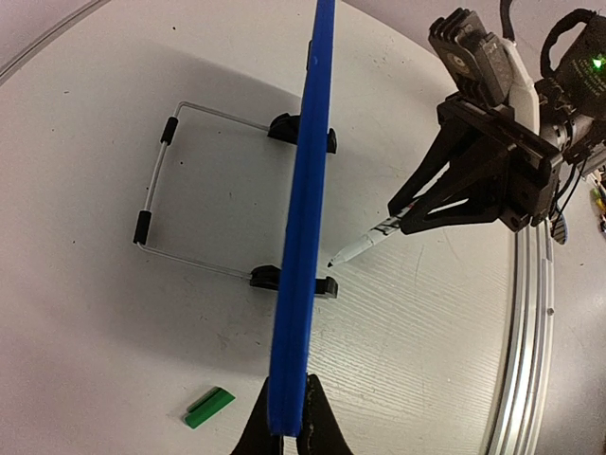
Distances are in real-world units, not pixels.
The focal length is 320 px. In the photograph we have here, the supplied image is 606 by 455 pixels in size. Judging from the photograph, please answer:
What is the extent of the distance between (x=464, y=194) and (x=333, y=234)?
0.138m

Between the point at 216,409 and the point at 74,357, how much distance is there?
0.391 feet

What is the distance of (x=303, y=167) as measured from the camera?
6.0cm

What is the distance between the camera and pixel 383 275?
0.308m

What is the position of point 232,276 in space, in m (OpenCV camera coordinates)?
(-0.052, 0.045, 0.263)

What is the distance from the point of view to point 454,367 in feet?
0.954

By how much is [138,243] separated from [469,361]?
0.354m

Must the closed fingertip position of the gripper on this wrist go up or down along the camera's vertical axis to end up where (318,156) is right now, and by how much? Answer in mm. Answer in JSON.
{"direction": "up", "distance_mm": 64}

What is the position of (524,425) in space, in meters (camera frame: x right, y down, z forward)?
(0.285, 0.253, 0.274)

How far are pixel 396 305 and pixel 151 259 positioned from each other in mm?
230

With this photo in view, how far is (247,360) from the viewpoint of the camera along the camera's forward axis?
0.239m

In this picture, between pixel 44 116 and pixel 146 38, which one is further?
pixel 146 38

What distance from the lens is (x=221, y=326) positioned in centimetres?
24.4

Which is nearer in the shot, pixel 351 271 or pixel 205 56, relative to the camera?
pixel 351 271

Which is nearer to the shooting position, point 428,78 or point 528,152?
point 528,152

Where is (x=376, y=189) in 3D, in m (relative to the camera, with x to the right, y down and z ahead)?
(0.090, -0.036, 0.348)

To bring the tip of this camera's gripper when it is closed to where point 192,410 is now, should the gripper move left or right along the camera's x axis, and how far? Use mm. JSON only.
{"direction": "left", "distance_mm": 78}

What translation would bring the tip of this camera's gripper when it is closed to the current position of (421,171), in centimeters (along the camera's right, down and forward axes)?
(8.4, -8.5, 10.7)

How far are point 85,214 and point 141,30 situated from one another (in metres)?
0.267

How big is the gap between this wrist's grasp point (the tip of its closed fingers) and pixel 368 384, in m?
0.201

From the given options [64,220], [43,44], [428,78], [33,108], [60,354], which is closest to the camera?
[60,354]

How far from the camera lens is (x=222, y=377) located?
0.227m

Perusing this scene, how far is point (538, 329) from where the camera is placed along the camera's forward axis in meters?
0.335

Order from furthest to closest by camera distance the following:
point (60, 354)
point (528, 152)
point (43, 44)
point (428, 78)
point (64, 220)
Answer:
point (428, 78)
point (43, 44)
point (64, 220)
point (60, 354)
point (528, 152)

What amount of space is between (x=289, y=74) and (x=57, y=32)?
33.5 cm

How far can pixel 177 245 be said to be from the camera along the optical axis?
258 mm

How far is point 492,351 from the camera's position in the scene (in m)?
0.313
